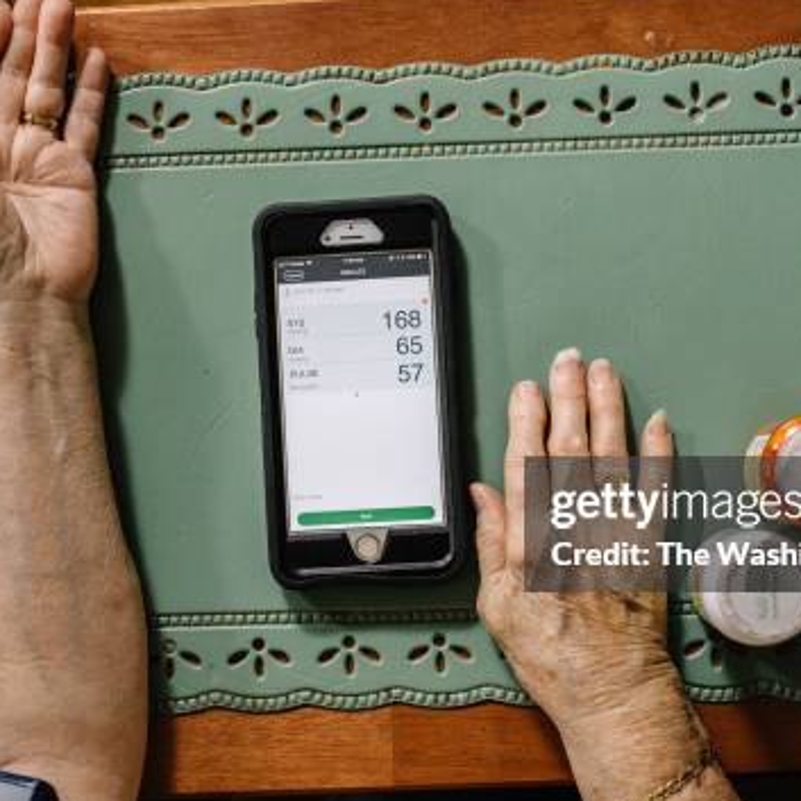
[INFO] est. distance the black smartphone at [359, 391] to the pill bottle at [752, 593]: 6.9in
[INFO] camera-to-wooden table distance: 29.5in
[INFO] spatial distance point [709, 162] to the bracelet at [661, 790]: 10.0in
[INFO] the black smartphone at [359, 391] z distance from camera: 29.1in
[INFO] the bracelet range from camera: 28.1in
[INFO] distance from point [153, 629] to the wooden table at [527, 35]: 11.4in
